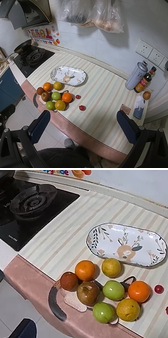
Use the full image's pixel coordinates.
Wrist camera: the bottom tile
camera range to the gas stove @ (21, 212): 681 mm
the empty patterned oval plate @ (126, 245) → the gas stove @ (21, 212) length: 502 mm
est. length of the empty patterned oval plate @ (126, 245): 284 mm
